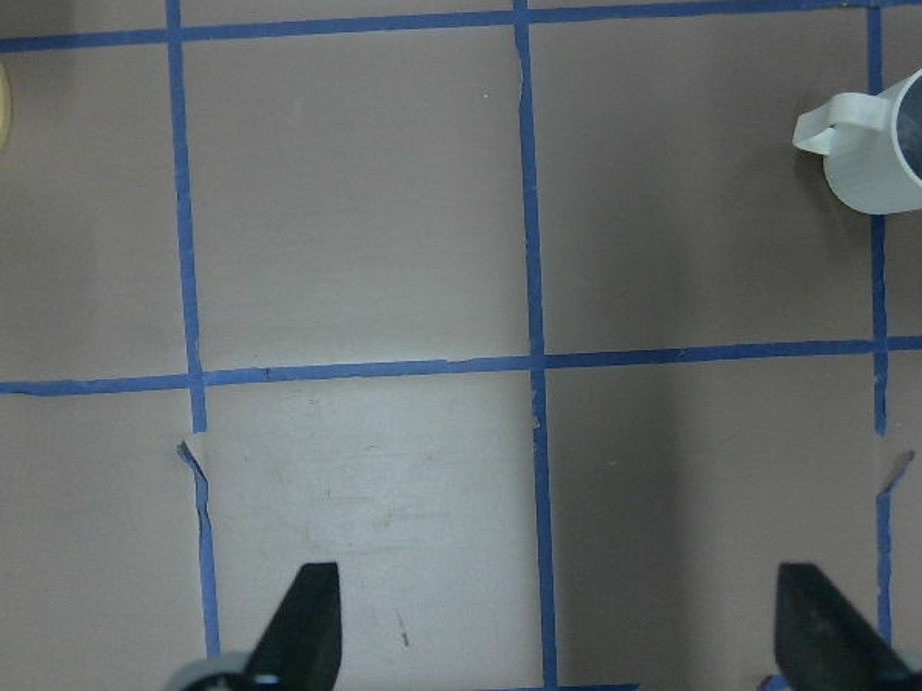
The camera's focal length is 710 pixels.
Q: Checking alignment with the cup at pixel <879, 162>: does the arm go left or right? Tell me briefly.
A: Right for the cup at pixel <879, 162>.
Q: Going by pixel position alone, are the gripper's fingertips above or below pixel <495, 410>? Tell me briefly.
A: In the picture, the gripper's fingertips are below pixel <495, 410>.
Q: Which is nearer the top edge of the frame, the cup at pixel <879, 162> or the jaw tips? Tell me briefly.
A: The cup at pixel <879, 162> is closer to the top edge than the jaw tips.
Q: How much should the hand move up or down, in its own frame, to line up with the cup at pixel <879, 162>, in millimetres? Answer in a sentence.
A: You'd move 122 millimeters up.
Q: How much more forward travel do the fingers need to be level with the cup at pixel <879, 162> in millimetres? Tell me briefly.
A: Looks like 277 millimeters.
